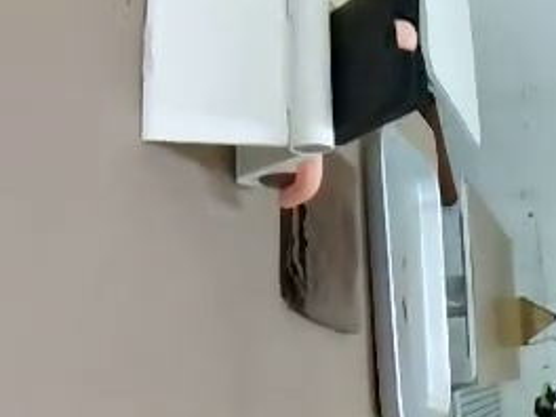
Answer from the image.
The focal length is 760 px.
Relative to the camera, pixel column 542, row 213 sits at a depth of 3987 mm.
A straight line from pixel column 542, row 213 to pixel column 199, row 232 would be 3811 mm long.
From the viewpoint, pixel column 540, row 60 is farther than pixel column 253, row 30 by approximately 3471 mm.
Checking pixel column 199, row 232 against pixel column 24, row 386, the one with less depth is pixel column 24, row 386.
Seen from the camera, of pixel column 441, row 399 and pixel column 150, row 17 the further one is pixel column 441, row 399.
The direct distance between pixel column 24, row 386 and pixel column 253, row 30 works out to 250 mm.
